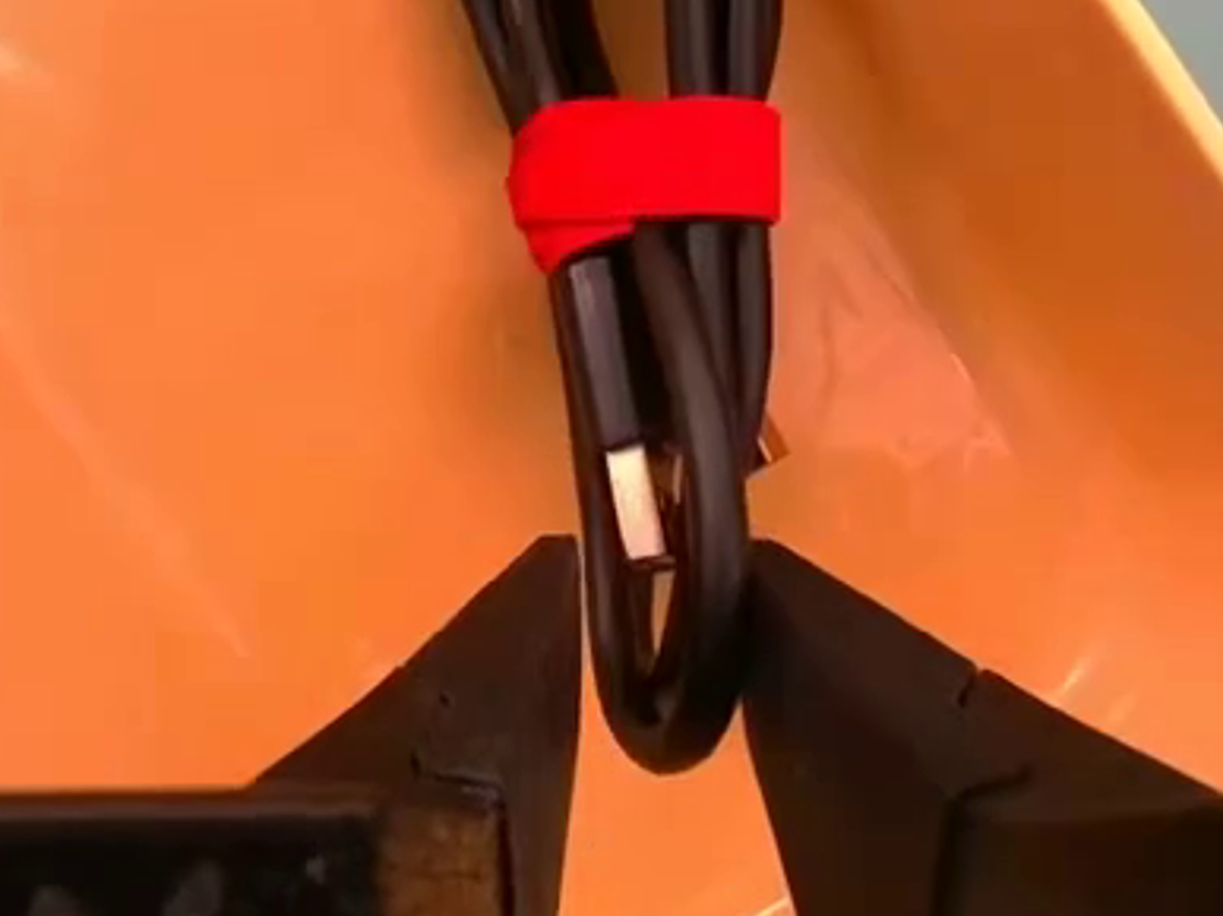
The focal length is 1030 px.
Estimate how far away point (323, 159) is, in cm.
14.6
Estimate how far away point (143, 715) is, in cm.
12.8
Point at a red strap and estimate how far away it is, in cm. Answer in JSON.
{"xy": [617, 159], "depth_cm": 10.2}
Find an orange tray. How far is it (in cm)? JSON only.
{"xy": [58, 440], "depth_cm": 14.0}
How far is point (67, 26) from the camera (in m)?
0.143
